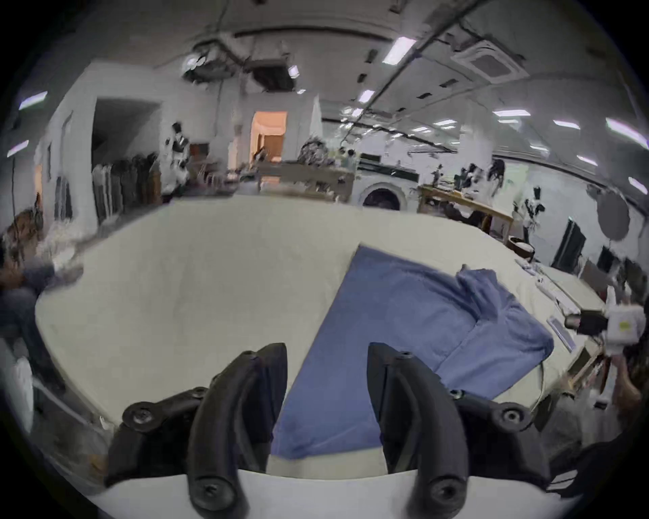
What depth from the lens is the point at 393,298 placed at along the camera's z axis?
37.4 centimetres

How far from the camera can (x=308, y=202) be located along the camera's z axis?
3.285ft

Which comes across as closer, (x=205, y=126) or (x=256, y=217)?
(x=256, y=217)

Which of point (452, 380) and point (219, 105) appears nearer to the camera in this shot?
point (452, 380)

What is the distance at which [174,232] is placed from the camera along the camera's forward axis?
0.490 metres

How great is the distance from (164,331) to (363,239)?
23.38 inches

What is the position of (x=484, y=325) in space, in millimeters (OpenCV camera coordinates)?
(345, 142, 306)

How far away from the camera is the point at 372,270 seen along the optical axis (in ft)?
1.455

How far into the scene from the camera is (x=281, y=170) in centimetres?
153.2

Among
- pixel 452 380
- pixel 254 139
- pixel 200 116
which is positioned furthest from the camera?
pixel 254 139

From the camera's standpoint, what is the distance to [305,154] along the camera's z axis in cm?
161.5

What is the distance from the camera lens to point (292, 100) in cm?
473.5

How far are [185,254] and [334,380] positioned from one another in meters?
0.438

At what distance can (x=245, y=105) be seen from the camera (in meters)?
4.642

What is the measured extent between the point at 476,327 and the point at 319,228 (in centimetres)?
56.1

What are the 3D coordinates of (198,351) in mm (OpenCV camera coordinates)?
(-175, 127, 211)

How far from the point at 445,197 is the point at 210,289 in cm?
198.6

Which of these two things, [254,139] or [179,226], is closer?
[179,226]

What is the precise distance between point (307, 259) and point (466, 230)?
115.8cm

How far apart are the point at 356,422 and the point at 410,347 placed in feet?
0.494

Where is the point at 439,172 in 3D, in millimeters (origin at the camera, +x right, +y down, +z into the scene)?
(4041, -3095, 5555)

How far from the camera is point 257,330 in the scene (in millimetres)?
268

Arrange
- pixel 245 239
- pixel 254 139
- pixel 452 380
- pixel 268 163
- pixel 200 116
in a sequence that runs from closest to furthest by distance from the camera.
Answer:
pixel 452 380 < pixel 245 239 < pixel 268 163 < pixel 200 116 < pixel 254 139
